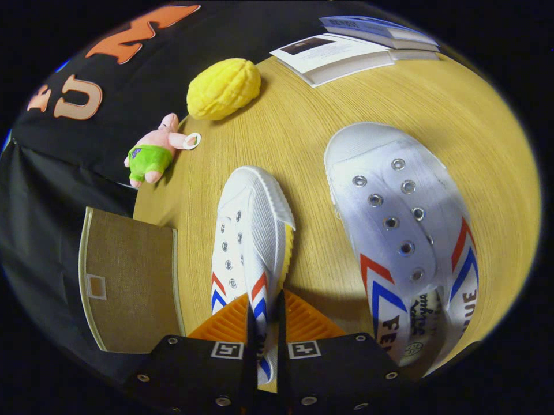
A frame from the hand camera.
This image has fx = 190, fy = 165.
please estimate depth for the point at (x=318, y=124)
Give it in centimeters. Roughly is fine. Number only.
20

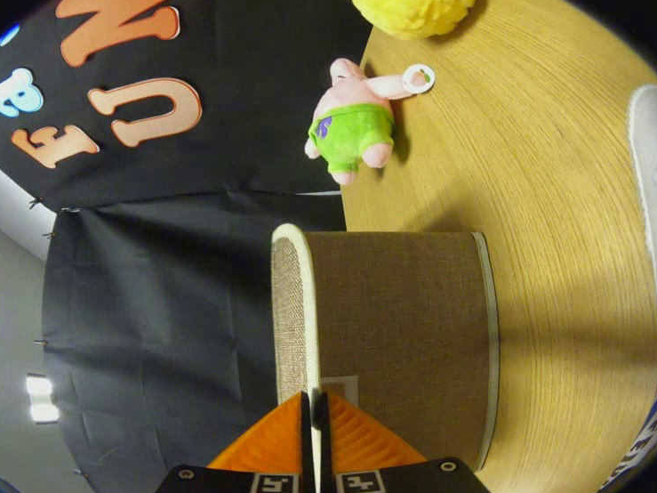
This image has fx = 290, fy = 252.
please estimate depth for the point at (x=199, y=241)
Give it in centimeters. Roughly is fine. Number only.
102

